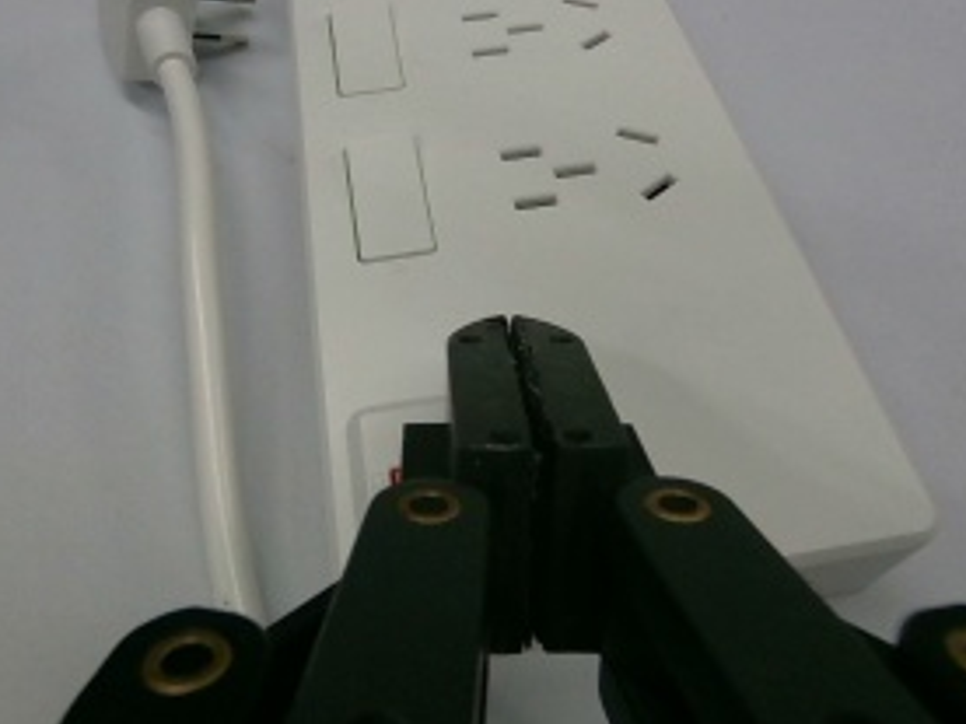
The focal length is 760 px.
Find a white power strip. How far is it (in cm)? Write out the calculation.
Location: (579, 180)
Edge pixels: (309, 273), (794, 238)
Apparent span = √((794 - 309)² + (273 - 238)²) = 486 px
Real span ≈ 8.5 cm
Depth = focal length · real span / apparent span = 760 · 8.5 / 486 = 13.3 cm
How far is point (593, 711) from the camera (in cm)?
11.5
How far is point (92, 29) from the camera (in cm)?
21.5
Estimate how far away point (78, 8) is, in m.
0.221
